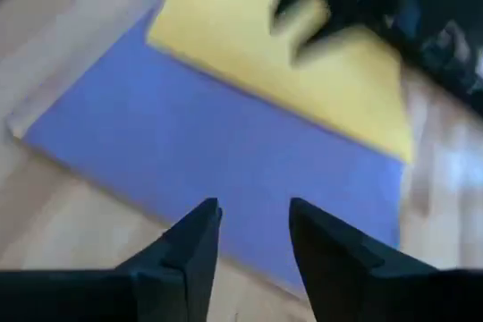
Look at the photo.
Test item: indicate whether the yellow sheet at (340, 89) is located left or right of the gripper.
right
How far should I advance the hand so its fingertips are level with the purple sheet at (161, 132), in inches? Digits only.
4.8
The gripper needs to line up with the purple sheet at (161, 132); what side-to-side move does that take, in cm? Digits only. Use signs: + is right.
-6.4
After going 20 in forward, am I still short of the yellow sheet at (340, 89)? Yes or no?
No.
